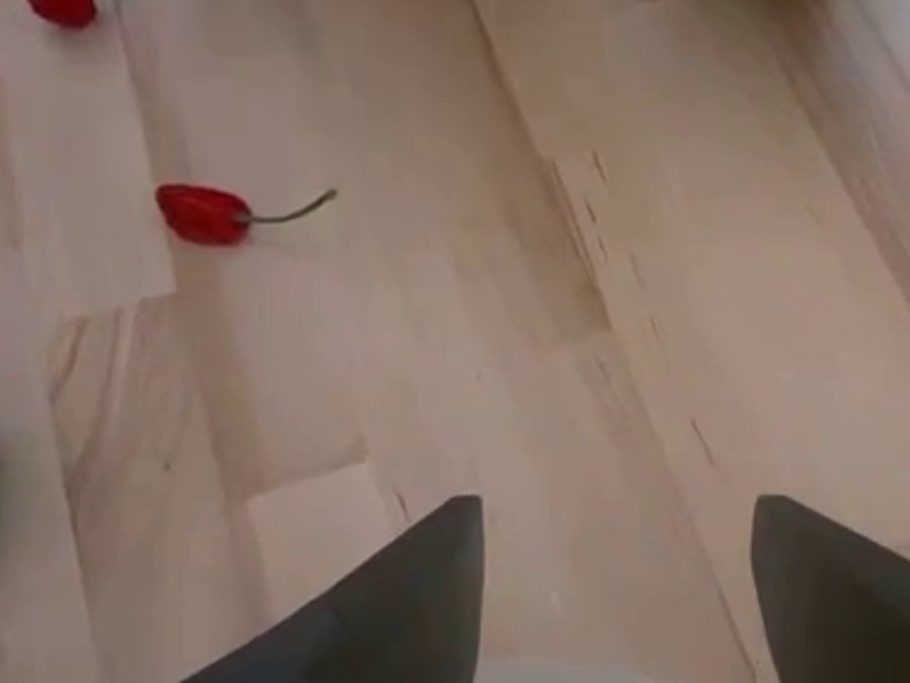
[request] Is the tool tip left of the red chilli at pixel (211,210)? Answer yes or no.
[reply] No
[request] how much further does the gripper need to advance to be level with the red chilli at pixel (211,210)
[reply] 183 millimeters
